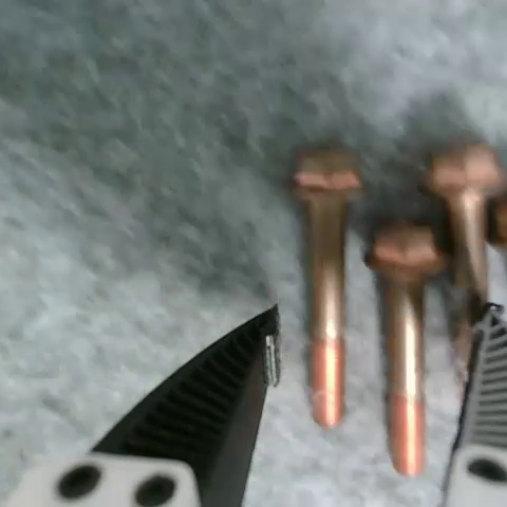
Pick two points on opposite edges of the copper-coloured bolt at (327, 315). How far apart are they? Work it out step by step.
Actual size ~ 7.5 cm
Opposite edges: (327, 150), (327, 427)
Size in the image = 427 - 150 = 277 px
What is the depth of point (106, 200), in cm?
11.7
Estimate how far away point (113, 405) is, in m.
0.13
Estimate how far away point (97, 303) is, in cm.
12.3
